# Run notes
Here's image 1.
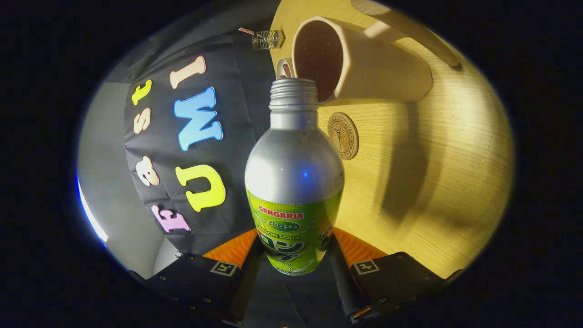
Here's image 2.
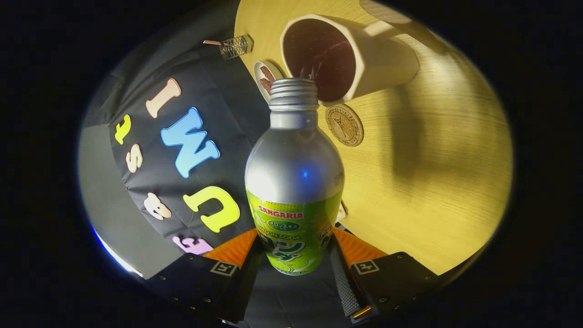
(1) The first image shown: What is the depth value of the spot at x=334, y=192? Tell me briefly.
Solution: 8 cm.
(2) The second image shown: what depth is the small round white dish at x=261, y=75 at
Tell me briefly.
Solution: The camera is 39 cm from the small round white dish at x=261, y=75.
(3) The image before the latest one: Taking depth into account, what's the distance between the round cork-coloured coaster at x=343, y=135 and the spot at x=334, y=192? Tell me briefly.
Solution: Straight line: 23 cm.
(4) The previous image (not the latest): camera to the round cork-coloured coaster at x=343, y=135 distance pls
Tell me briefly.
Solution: That's 28 cm.
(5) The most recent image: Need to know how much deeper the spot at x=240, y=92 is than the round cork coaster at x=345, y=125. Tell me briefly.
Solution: That's about 31 cm.
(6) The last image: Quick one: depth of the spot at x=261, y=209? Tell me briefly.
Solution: It's roughly 9 cm from the lens.
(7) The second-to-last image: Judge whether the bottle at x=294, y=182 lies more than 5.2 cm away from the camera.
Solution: Yes
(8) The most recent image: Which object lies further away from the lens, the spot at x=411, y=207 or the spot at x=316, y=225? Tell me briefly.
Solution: The more distant is the spot at x=411, y=207.
